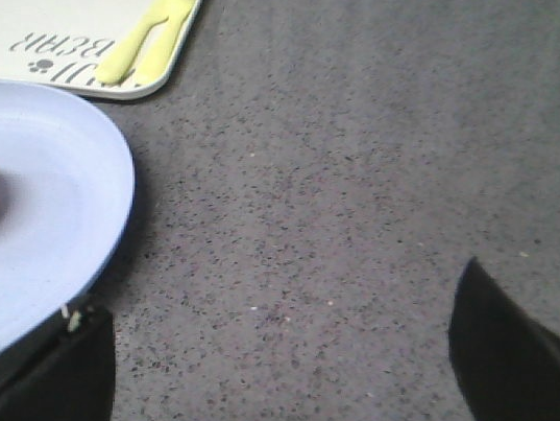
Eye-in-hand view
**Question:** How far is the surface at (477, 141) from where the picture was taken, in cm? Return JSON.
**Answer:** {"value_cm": 37.5}

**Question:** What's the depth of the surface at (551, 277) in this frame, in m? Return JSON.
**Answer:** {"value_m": 0.302}

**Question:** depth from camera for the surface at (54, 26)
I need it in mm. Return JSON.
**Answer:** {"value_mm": 447}

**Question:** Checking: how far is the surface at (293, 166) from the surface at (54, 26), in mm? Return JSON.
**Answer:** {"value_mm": 265}

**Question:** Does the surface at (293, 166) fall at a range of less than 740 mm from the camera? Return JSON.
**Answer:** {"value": true}

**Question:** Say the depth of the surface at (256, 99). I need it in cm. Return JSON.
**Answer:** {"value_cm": 39.7}

